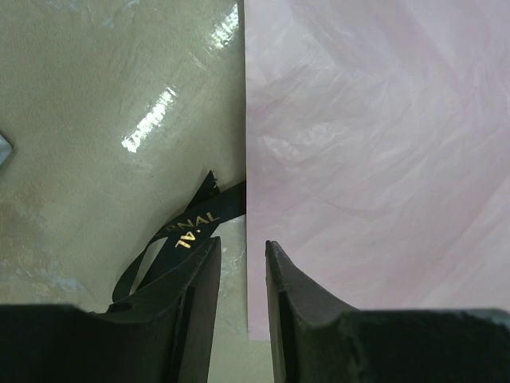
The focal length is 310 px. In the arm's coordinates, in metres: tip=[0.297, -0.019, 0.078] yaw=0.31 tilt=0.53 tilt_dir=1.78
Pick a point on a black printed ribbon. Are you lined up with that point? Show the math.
Black printed ribbon: at (211, 207)
Where the gripper would land: (241, 202)
Gap right in the image ≈ -0.019 m
Gap up in the image ≈ -0.001 m
Image right, in the arm's axes = (cos(yaw), sin(yaw)) = (cos(0.31), sin(0.31)) = (0.952, 0.305)
Image up, in the arm's axes = (-sin(yaw), cos(yaw)) = (-0.305, 0.952)
Move = gap right · image right + gap up · image up = -0.019 · (0.952, 0.305) + (-0.001) · (-0.305, 0.952) = (-0.018, -0.007) m
New position = tip + move = (0.297, -0.019) + (-0.018, -0.007) = (0.279, -0.026) m
Length of the move = √((-0.018)² + (-0.007)²) = 0.019 m
Lined up (within 0.02 m)? 0.019 < 0.02, so yes
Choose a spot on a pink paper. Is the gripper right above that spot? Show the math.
Pink paper: at (378, 140)
Where the gripper would land: (241, 202)
Gap right in the image ≈ 0.085 m
Gap up in the image ≈ 0.042 m
Image right, in the arm's axes = (cos(yaw), sin(yaw)) = (cos(0.31), sin(0.31)) = (0.952, 0.305)
Image up, in the arm's axes = (-sin(yaw), cos(yaw)) = (-0.305, 0.952)
Move = gap right · image right + gap up · image up = 0.085 · (0.952, 0.305) + 0.042 · (-0.305, 0.952) = (0.068, 0.066) m
New position = tip + move = (0.297, -0.019) + (0.068, 0.066) = (0.365, 0.047) m
Length of the move = √(0.068² + 0.066²) = 0.095 m
Lined up (within 0.02 m)? 0.095 ≥ 0.02, so no
